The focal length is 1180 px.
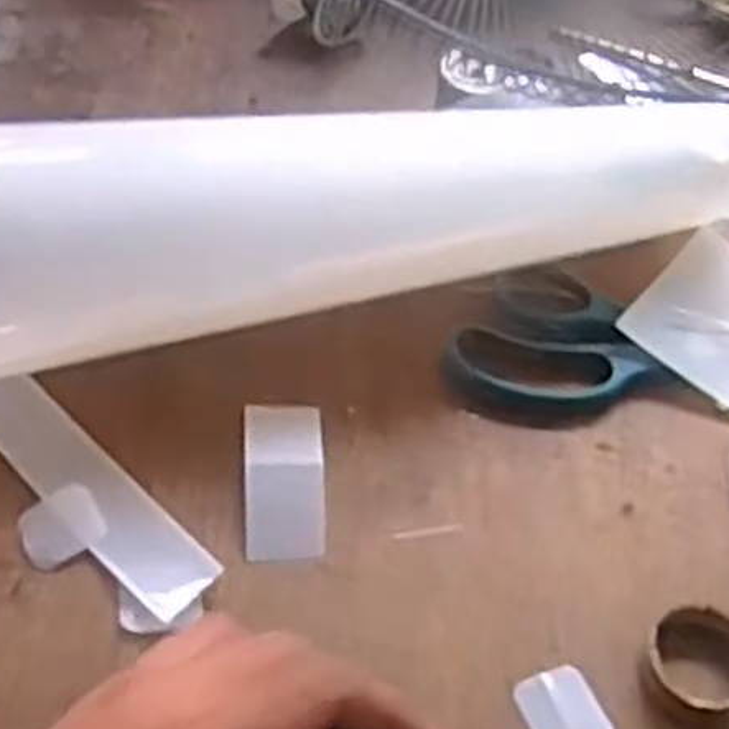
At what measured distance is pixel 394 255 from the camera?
1.903 ft

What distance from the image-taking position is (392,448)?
536mm

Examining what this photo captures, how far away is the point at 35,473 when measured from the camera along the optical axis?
51.6 cm

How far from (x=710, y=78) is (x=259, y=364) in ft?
1.096

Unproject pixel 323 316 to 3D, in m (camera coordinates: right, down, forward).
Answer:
(-0.020, -0.024, 0.577)

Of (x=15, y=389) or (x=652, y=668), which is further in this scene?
(x=15, y=389)

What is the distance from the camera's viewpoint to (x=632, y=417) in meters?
0.550

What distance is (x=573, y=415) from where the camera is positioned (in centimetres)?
55.0

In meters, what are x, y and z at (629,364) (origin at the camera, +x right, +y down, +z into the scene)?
(0.122, -0.001, 0.557)

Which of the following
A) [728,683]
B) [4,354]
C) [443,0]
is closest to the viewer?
[728,683]

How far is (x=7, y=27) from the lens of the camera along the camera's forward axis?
2.329 ft

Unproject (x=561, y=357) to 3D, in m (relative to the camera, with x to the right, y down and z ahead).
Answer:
(0.092, -0.004, 0.560)

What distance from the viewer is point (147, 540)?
19.53 inches

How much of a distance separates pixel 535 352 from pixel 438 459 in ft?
0.238

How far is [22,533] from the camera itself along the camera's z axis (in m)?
0.498

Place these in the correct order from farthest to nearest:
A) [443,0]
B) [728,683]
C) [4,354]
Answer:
1. [443,0]
2. [4,354]
3. [728,683]

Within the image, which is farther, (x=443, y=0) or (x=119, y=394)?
(x=443, y=0)

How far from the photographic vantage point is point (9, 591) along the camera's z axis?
0.484 meters

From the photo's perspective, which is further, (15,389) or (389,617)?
(15,389)

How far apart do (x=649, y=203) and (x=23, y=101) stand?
14.03 inches

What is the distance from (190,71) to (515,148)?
0.227 metres

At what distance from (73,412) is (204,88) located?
9.24 inches

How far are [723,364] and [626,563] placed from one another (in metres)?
0.113
